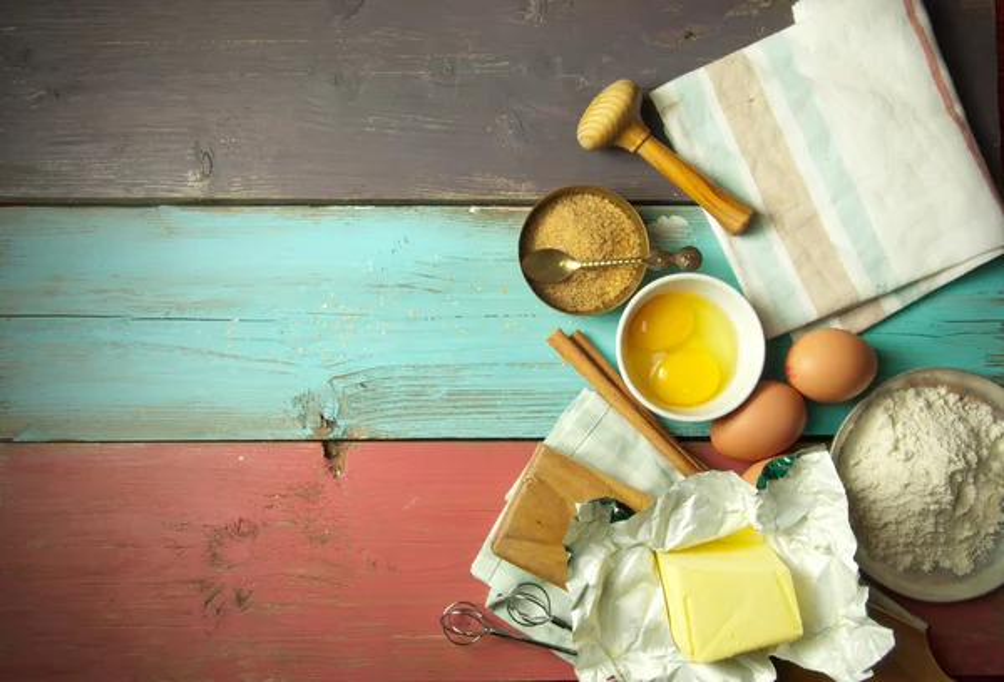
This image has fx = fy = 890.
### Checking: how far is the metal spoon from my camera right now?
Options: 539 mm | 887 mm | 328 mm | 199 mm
539 mm

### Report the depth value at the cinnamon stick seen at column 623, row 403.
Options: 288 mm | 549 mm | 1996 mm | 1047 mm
549 mm

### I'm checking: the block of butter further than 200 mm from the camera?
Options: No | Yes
Yes

